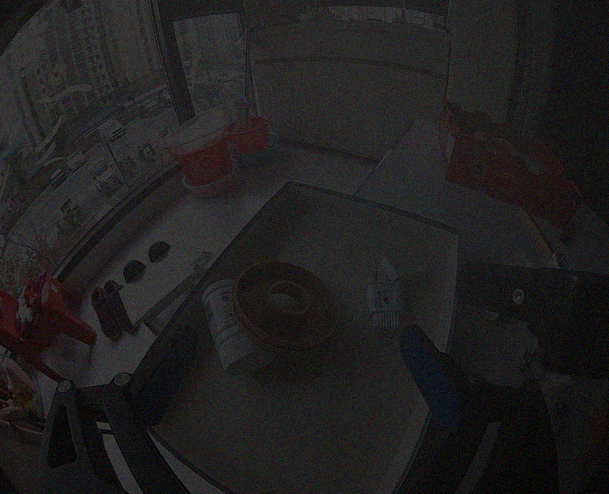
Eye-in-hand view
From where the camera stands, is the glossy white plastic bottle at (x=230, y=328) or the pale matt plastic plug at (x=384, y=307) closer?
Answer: glossy white plastic bottle
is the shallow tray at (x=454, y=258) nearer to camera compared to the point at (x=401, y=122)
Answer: Yes.
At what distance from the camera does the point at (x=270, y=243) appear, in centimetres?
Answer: 26.2
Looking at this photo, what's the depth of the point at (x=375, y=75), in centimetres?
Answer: 92.1
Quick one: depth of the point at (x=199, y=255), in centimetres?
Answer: 99.1
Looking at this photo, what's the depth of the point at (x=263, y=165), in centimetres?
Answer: 143.3
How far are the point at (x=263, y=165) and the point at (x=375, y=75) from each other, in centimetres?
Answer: 85.7
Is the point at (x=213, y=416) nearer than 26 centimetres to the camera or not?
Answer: Yes.
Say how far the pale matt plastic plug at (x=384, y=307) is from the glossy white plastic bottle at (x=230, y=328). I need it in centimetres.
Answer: 12.1
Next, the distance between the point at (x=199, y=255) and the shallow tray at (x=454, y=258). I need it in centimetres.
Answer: 99.3
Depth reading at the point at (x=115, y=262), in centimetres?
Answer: 100.9
